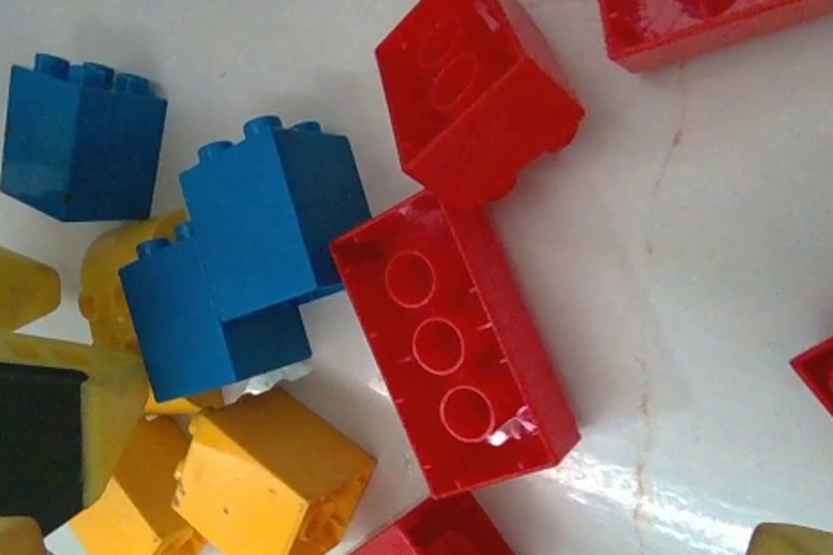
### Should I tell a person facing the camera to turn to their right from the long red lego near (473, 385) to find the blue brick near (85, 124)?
yes

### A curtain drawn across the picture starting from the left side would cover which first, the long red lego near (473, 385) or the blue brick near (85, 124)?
the blue brick

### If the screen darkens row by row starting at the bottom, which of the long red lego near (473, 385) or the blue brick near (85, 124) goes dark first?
the long red lego

